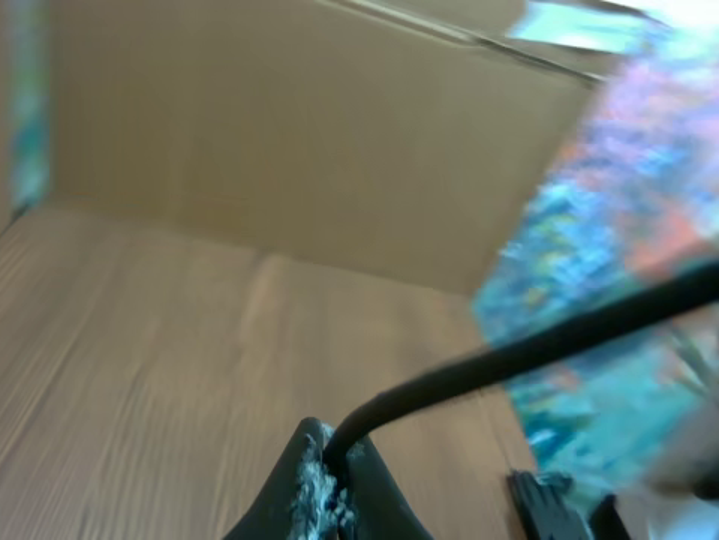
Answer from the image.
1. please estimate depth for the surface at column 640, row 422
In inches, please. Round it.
50 in, roughly.
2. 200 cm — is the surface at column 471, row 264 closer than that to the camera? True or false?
true
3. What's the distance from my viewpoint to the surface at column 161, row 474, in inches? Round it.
Roughly 20 in from the viewpoint.
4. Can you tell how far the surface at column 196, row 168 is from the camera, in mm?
About 801 mm from the camera.
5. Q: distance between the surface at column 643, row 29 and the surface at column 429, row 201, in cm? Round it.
Around 40 cm.
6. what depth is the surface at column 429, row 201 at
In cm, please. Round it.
Close to 87 cm.
